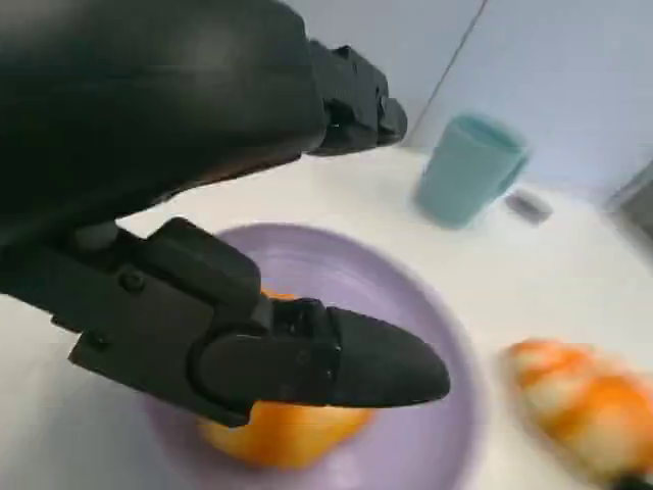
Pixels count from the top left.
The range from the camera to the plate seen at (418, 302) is 28.0 cm.
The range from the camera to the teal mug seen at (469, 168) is 35.9 cm.
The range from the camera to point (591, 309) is 35.9 cm.
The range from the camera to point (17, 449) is 17.5 cm.
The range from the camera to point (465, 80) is 45.8 cm.
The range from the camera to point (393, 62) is 43.7 cm.
